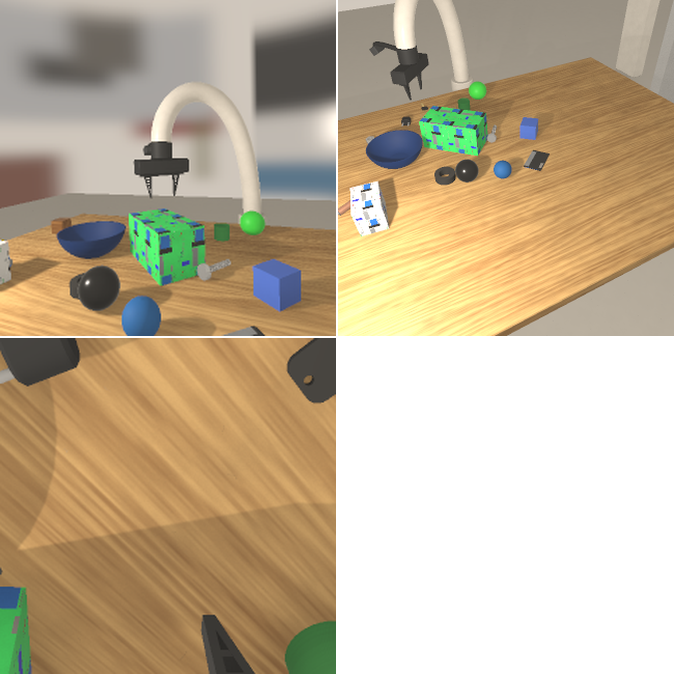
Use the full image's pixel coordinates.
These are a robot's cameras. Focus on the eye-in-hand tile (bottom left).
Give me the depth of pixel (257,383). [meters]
0.245 m
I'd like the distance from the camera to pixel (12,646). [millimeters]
247 mm
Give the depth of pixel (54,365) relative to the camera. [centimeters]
21.2 cm
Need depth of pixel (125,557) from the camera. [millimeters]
280 mm
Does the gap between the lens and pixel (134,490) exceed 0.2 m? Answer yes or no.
yes
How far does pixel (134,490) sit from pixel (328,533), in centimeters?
8.9 cm
